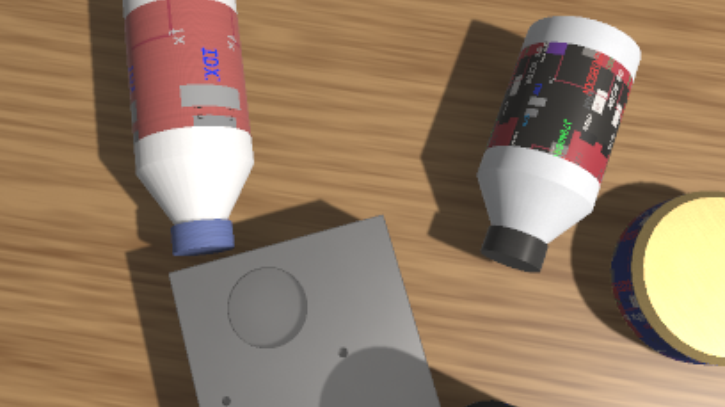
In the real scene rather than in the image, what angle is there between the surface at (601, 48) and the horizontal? Around 6 deg.
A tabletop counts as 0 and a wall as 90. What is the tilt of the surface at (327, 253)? Around 0 deg.
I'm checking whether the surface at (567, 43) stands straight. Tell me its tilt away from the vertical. Around 64 deg.
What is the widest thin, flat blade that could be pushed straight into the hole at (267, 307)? Around 37 mm.
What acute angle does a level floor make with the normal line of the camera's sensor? Around 79 deg.
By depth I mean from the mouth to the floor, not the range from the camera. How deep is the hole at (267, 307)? Around 5 mm.
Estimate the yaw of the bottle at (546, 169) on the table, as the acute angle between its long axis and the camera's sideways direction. Around 69 deg.
